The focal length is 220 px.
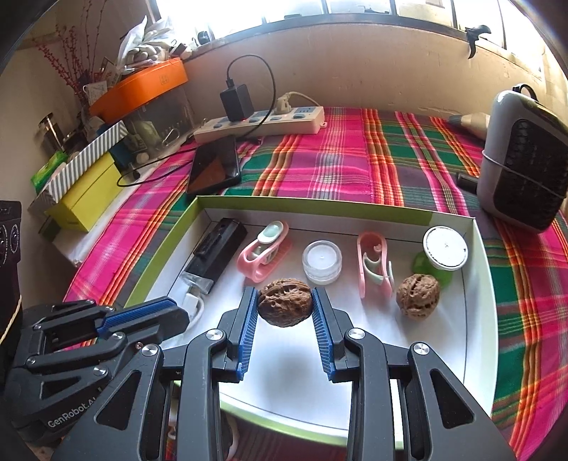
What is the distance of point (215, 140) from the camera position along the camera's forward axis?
0.351m

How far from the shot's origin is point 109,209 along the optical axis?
12.90 inches

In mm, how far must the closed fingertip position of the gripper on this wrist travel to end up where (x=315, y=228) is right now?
69

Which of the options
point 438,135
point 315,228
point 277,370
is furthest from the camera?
point 438,135

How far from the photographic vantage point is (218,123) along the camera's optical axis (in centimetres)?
38.6

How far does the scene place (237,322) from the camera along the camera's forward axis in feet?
0.287

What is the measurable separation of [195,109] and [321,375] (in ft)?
2.066

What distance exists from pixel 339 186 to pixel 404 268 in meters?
0.112

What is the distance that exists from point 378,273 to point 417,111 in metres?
0.428

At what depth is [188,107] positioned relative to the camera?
1.545 ft

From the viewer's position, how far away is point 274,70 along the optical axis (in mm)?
380

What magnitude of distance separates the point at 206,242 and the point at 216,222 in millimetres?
50

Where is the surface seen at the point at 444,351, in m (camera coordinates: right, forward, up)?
(0.104, 0.097, -0.072)

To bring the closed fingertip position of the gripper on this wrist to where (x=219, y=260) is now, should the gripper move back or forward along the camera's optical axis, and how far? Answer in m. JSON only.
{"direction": "forward", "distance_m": 0.036}

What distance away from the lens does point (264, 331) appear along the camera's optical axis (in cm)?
13.7

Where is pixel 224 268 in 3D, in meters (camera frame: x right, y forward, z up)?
(-0.047, 0.170, -0.025)

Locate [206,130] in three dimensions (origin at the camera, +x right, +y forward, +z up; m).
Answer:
(-0.149, 0.375, 0.212)

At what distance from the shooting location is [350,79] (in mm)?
350

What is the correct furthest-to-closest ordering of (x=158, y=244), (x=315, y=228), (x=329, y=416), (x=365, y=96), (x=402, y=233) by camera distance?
(x=365, y=96) → (x=158, y=244) → (x=315, y=228) → (x=402, y=233) → (x=329, y=416)

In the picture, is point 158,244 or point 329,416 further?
point 158,244

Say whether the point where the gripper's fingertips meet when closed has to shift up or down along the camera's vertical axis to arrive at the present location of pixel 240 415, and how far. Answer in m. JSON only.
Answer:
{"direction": "down", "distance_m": 0.046}

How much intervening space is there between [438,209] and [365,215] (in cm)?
9.4

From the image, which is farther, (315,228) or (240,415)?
(315,228)

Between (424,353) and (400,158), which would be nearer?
(424,353)

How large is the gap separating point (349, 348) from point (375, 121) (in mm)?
372

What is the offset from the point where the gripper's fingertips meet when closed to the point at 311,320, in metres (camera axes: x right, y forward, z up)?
(0.018, 0.006, -0.018)

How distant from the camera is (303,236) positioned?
18.0 cm
